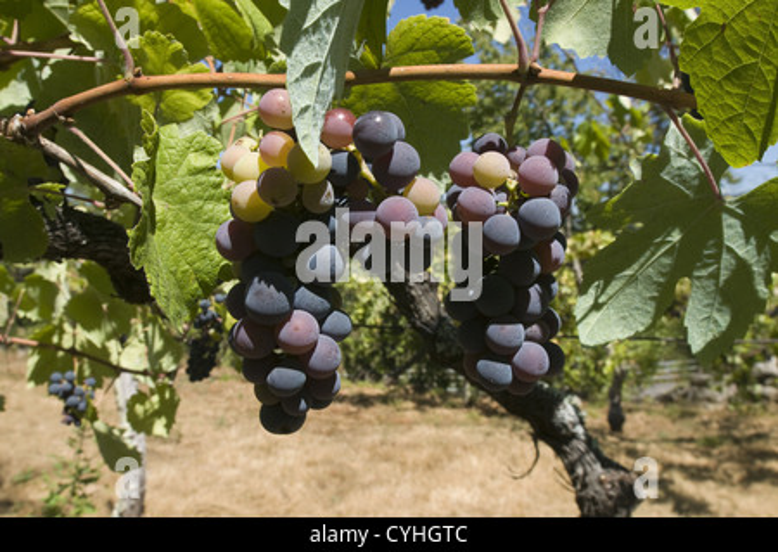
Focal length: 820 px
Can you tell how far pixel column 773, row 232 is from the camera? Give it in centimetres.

approx. 39 centimetres

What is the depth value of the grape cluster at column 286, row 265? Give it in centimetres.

approx. 32 centimetres

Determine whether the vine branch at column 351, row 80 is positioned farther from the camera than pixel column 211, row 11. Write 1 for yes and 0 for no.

0

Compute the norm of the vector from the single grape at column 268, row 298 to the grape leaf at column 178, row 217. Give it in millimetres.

approx. 60 millimetres

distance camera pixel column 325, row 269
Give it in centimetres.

approx. 31 centimetres

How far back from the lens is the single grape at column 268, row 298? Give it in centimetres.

approx. 30 centimetres

